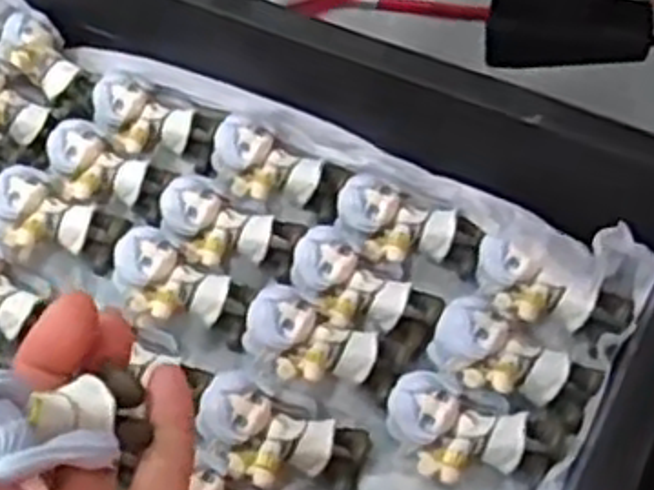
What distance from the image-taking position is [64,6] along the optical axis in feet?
1.706

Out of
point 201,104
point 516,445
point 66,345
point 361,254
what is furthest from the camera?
point 201,104

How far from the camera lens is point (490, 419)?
392 mm

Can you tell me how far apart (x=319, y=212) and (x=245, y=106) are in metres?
0.059

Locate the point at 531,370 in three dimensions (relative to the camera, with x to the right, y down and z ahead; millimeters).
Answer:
(76, 47, 410)

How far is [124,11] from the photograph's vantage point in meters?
0.509

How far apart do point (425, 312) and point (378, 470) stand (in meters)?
0.069

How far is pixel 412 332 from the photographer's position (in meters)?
0.434

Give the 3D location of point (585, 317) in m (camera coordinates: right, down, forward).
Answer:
(0.101, 0.029, 0.428)

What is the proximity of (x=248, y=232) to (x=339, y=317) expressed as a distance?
5.7 cm

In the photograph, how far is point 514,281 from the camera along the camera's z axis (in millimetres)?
434

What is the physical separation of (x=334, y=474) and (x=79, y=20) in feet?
0.848

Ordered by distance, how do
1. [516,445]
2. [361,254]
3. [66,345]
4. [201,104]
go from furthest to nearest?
[201,104] > [361,254] > [516,445] > [66,345]

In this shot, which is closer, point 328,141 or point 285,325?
point 285,325

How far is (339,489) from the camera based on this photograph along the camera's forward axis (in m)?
0.397

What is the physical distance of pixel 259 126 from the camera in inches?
18.82

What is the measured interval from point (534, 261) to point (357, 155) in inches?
3.67

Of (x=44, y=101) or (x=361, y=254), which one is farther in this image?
(x=44, y=101)

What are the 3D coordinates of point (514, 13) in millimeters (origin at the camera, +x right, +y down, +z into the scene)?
(80, -99, 467)

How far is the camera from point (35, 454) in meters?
0.261

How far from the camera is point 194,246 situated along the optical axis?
0.452 meters

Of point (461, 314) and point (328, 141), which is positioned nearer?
point (461, 314)

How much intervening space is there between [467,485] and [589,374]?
0.214 feet
